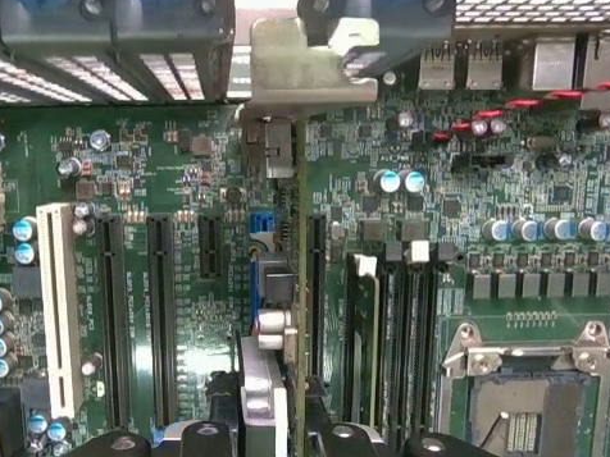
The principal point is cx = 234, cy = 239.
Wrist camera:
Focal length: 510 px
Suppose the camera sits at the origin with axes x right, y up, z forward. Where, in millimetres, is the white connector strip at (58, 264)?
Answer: (-68, -10, 196)
